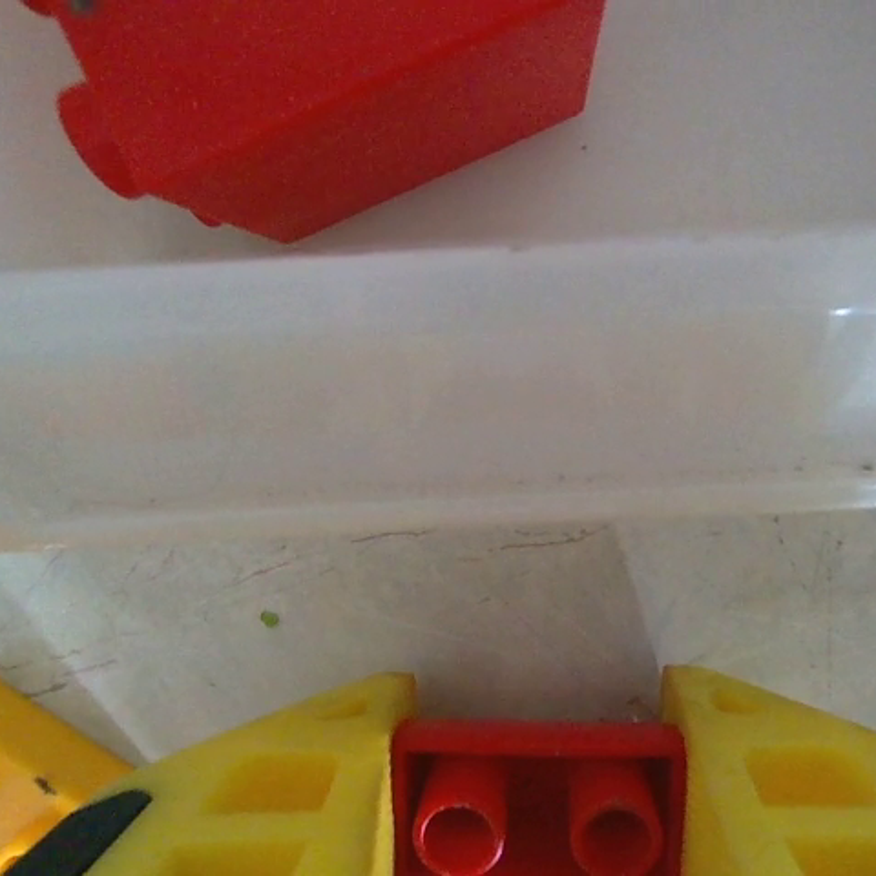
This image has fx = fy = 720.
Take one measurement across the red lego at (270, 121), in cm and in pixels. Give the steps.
Actual size ≈ 4.9 cm
Edges: (62, 121), (561, 121)
Apparent size = 561 - 62 = 499 px
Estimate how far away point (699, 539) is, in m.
0.09
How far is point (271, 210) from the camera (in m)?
0.07
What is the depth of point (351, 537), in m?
0.09
